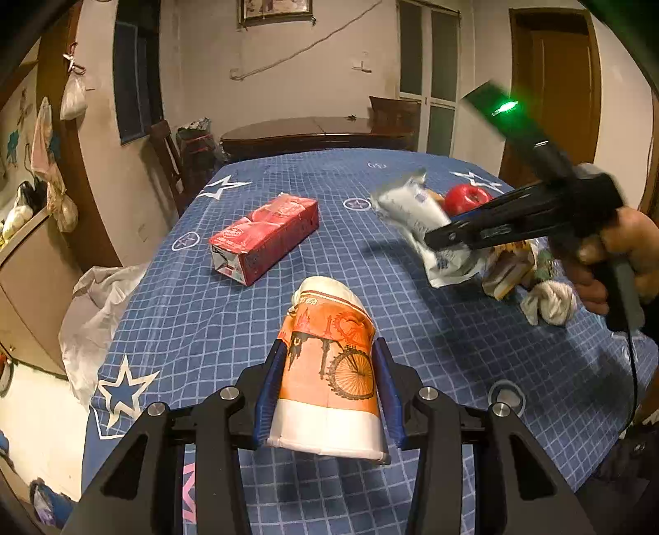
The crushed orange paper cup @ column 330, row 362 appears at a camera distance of 10.0 centimeters.
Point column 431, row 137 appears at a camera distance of 210.4 centimeters.
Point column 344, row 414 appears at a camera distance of 8.4 centimeters.
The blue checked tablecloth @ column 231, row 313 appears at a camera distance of 22.2 centimeters.
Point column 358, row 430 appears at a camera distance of 7.9 centimeters.
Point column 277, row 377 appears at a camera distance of 9.2 centimeters.
